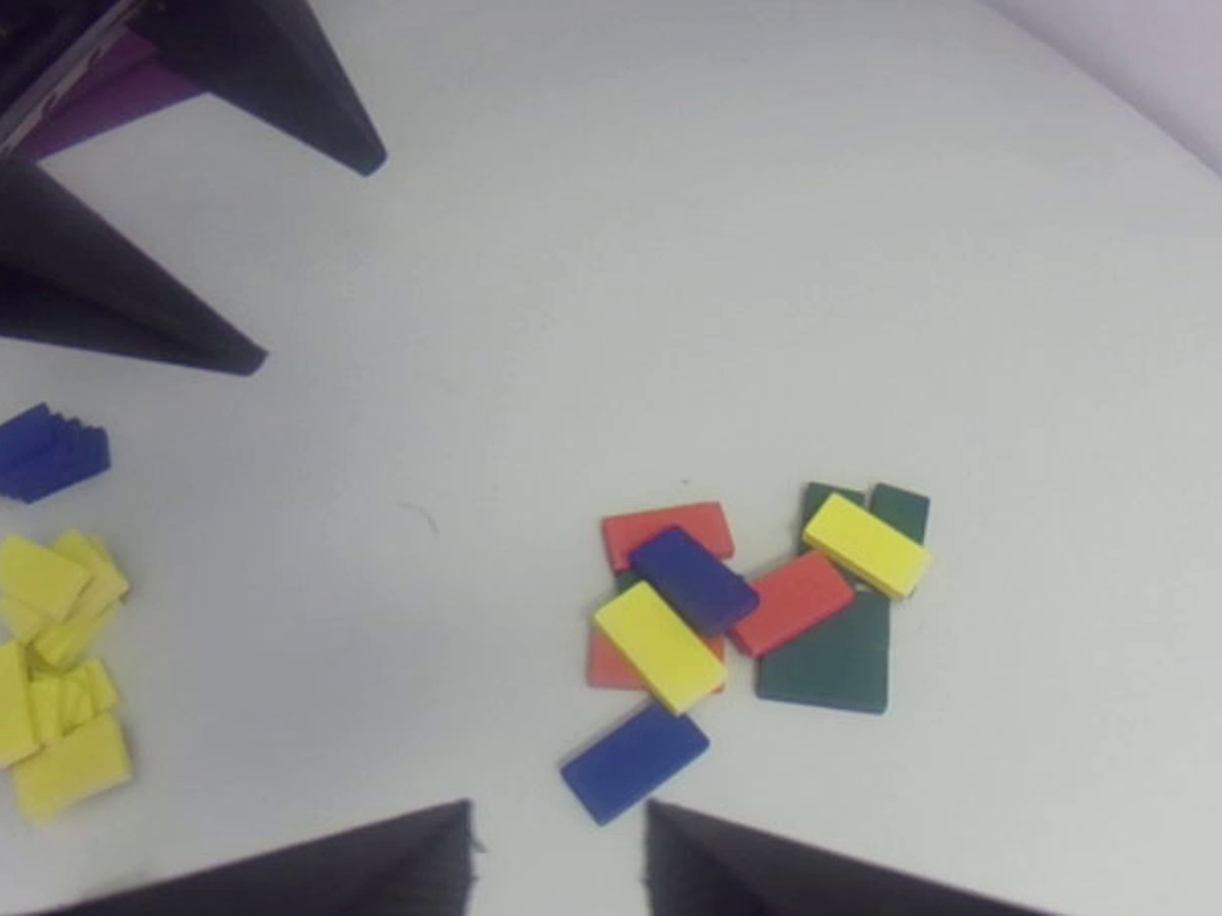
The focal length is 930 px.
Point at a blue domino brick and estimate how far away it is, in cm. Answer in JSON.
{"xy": [655, 740], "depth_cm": 27.8}
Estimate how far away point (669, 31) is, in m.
0.530
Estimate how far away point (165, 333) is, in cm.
18.6
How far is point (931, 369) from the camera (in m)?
0.363
